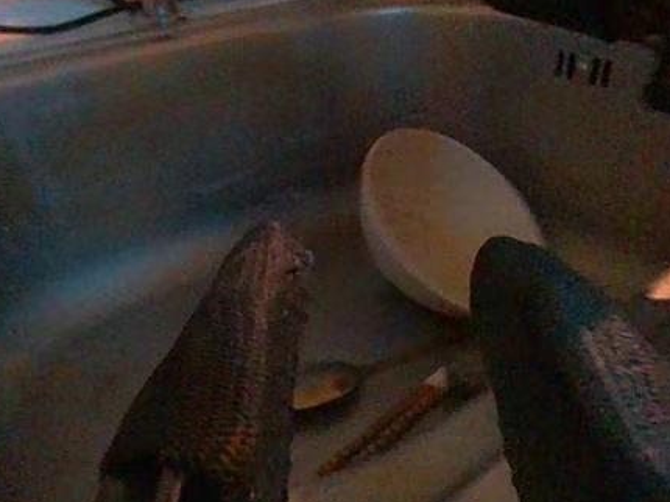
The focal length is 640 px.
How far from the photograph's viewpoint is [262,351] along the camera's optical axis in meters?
0.072

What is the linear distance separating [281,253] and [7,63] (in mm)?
395

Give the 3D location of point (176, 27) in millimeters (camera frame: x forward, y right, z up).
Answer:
(473, -122, 170)

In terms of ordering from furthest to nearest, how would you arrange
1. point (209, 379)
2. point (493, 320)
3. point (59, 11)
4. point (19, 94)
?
1. point (59, 11)
2. point (19, 94)
3. point (493, 320)
4. point (209, 379)

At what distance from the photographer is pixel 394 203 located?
1.617ft

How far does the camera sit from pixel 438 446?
0.146 m

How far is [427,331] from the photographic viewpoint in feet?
1.543

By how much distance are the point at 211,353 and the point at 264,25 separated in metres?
0.470

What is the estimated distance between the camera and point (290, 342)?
0.081 m

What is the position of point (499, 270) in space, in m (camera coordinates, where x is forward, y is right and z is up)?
(0.093, 0.024, -0.003)

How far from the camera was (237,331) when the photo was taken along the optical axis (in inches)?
2.91

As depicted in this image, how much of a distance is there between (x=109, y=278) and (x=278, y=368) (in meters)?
0.434

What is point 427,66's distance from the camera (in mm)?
557

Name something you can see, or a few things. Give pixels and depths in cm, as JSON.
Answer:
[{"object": "pale round plate", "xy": [438, 222], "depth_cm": 50.3}, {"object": "spoon", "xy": [340, 384], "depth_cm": 43.1}]

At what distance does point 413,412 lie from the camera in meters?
0.403

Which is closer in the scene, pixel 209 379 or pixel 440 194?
pixel 209 379

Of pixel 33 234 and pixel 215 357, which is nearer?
pixel 215 357

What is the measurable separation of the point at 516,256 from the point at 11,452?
358 mm
